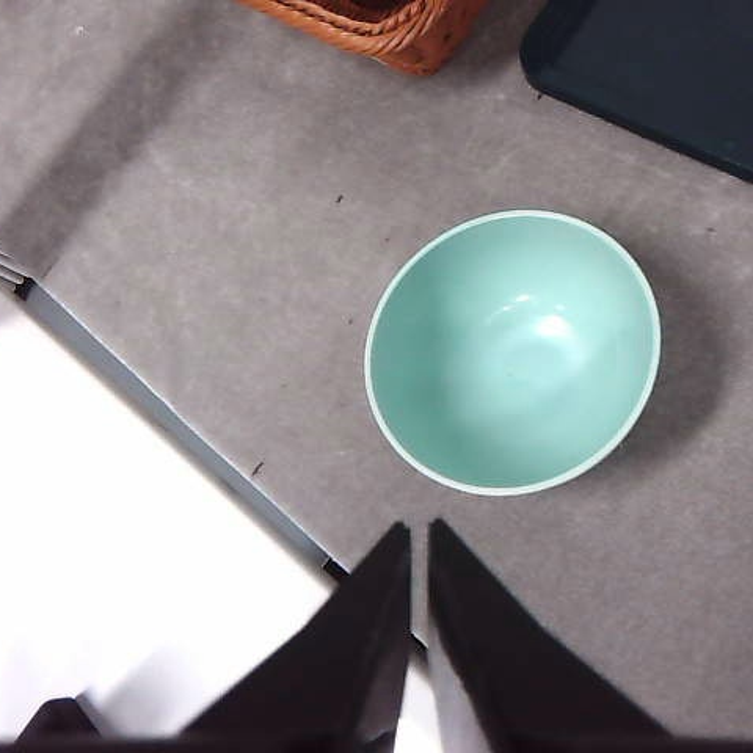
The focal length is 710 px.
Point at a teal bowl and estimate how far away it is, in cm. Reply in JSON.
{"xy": [513, 353], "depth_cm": 33.7}
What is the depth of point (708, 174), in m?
0.33
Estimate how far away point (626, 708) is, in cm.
7.0
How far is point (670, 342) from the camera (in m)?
0.32
